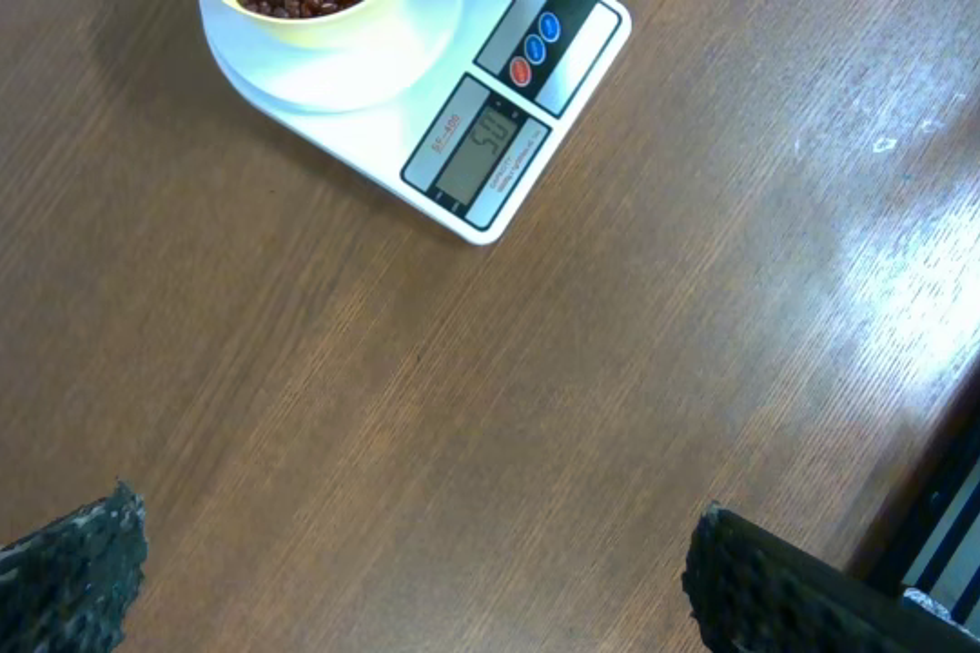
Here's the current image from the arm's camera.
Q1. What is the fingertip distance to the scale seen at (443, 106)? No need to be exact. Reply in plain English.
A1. Roughly 27 cm.

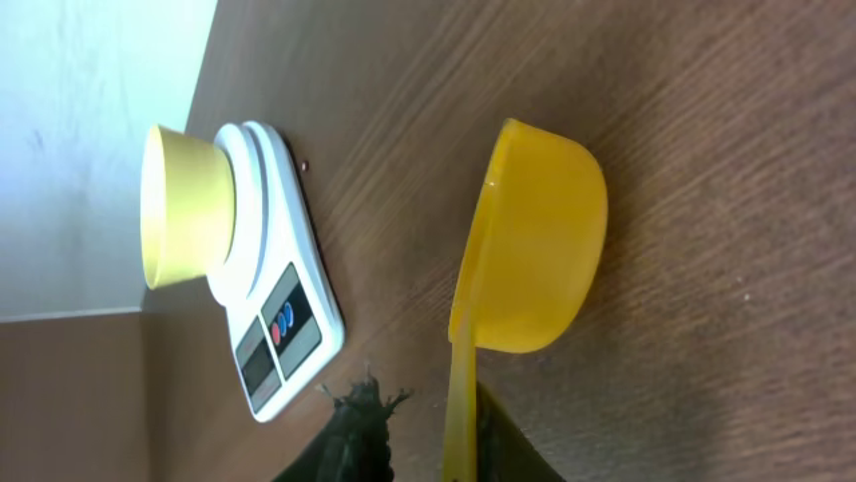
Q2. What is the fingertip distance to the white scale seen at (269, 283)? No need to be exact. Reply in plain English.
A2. Roughly 23 cm.

